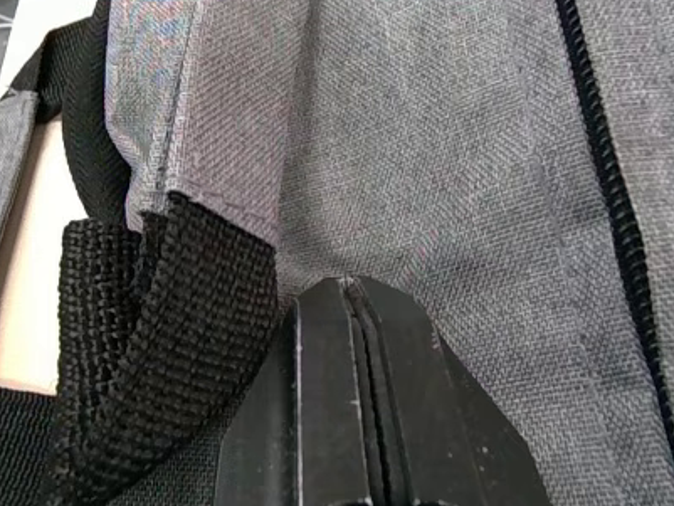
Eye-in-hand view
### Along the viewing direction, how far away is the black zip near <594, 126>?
9.0 cm

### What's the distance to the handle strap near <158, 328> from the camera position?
7.7 cm

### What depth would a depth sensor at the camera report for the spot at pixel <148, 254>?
8.3 cm

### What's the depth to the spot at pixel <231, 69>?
9.7 cm

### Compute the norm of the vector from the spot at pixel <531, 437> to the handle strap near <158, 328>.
4.8 cm

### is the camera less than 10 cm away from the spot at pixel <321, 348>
yes

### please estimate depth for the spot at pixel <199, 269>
8.2 cm

